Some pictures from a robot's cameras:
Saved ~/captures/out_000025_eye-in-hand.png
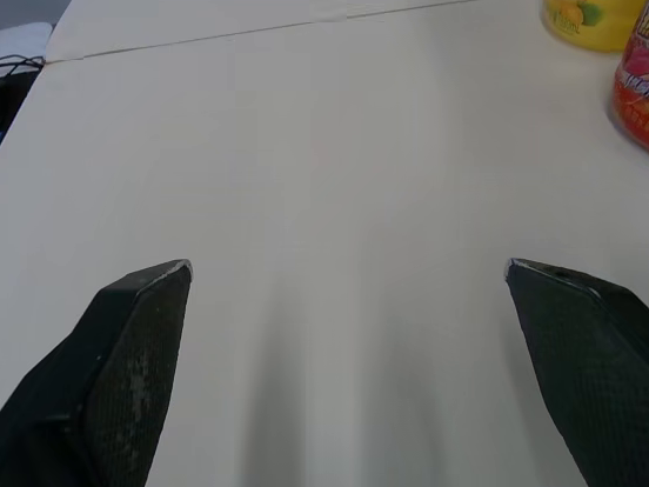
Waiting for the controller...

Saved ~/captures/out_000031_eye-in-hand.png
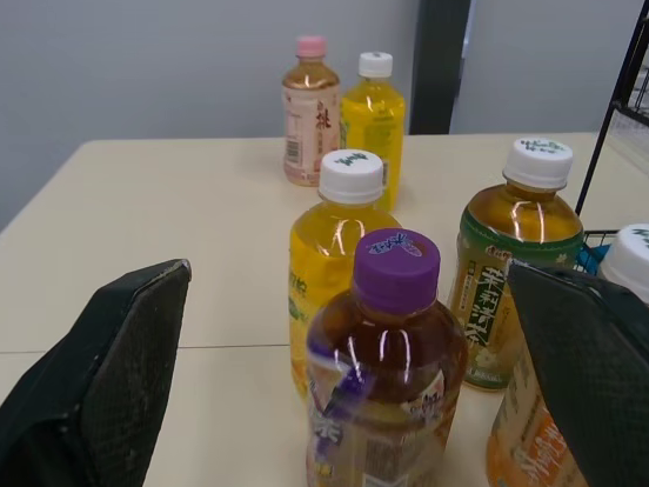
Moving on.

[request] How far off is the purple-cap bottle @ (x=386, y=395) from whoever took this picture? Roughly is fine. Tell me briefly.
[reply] 160 mm from the camera.
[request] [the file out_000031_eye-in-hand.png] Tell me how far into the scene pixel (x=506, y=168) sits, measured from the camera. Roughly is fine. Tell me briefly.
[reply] Maybe 238 mm.
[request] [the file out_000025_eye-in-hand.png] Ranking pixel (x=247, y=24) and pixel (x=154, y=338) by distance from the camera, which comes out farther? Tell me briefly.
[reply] Pixel (x=247, y=24) is farther.
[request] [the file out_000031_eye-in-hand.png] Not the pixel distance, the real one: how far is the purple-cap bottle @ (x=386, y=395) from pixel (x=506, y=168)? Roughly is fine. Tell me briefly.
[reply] Just about 139 mm.
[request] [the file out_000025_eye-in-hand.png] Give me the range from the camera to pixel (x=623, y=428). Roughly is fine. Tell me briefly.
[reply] Looks like 66 mm.
